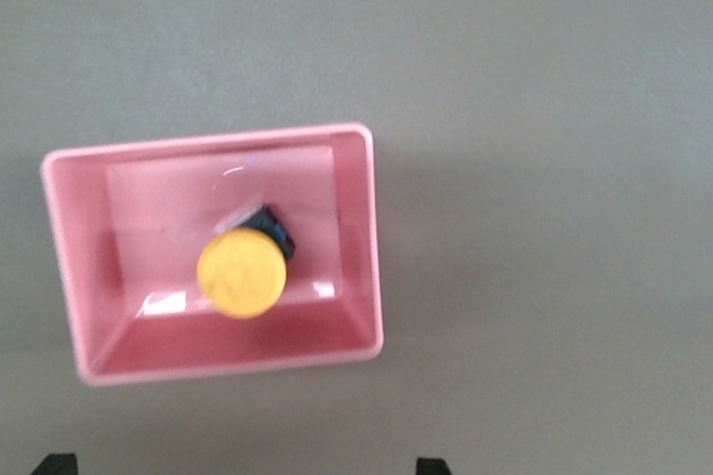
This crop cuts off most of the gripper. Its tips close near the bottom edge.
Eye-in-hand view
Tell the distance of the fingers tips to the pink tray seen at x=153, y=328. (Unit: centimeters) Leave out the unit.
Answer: 17.4
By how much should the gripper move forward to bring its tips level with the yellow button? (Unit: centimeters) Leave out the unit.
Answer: 9.2
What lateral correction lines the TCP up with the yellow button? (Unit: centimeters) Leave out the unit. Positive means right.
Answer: -1.0
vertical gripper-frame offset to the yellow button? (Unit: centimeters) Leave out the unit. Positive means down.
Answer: -4.4
